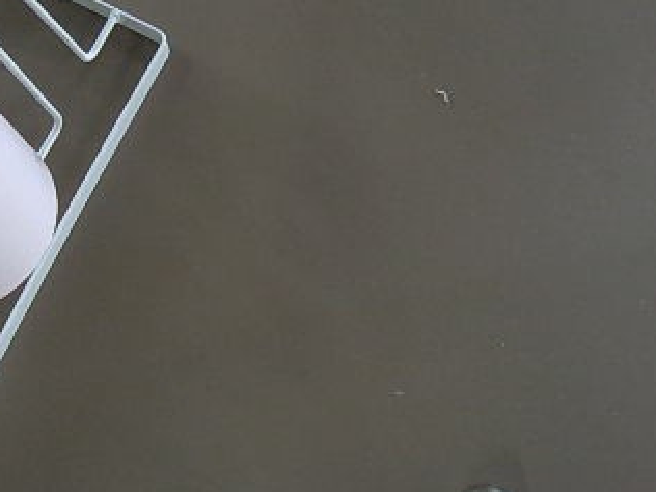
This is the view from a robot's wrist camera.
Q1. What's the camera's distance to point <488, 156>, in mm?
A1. 447 mm.

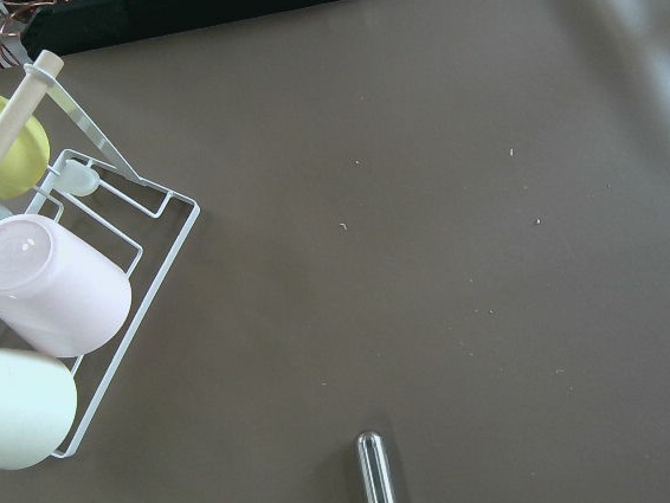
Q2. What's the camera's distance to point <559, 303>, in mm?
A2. 480 mm.

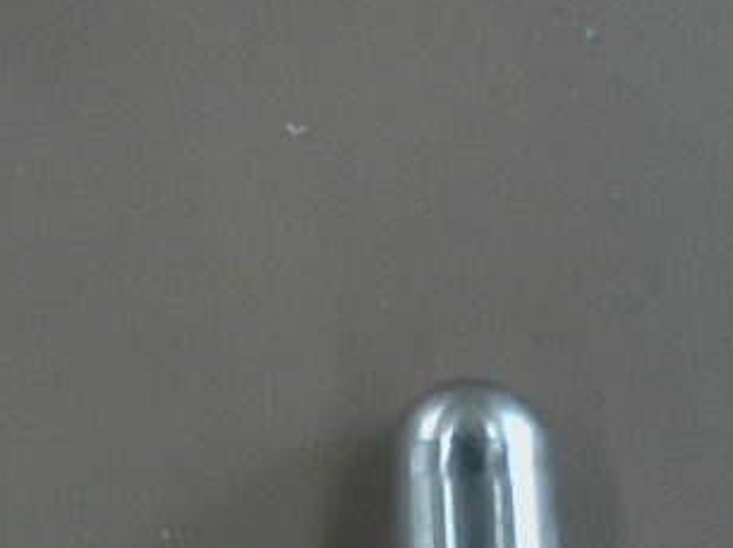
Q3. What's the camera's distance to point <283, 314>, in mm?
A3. 184 mm.

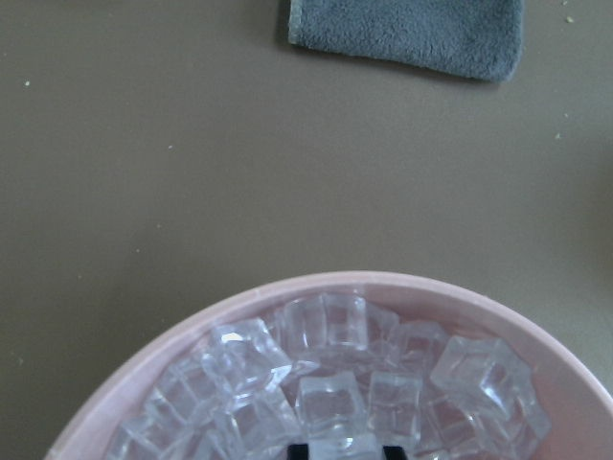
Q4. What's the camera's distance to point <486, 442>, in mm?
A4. 168 mm.

